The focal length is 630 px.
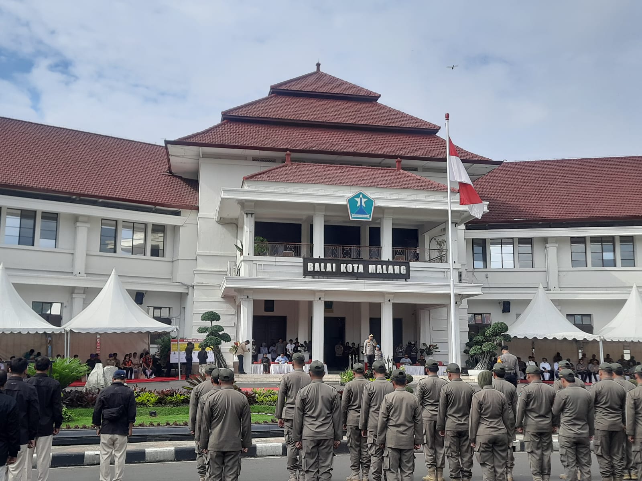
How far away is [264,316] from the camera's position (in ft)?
83.9

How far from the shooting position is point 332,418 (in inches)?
318

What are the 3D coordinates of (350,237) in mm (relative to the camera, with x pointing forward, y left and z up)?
(25922, -1240, 141)

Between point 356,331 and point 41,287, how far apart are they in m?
12.7

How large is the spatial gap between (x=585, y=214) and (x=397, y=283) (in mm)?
11681

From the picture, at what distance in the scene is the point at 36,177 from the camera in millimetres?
24875

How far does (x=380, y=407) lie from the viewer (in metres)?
8.38

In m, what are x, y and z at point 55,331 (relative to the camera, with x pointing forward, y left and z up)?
(19.23, 8.18, -2.81)

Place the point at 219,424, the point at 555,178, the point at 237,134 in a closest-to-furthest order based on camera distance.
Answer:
1. the point at 219,424
2. the point at 237,134
3. the point at 555,178

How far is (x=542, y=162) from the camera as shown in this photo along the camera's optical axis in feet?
110

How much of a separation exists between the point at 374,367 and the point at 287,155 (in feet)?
55.1

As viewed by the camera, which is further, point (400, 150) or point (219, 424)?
point (400, 150)

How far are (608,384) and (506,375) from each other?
8.55ft

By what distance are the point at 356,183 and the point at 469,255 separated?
8432mm

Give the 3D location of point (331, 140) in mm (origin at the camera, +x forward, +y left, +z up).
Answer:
(27094, -461, 4357)

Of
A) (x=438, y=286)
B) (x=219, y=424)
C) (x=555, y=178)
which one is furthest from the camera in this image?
(x=555, y=178)

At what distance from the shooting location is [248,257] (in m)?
21.6

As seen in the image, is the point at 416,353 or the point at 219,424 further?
the point at 416,353

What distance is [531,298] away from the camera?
28.1 m

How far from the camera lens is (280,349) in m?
23.5

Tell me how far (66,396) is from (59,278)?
1103 cm

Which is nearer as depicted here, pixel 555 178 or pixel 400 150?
pixel 400 150

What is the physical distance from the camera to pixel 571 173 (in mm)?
32125
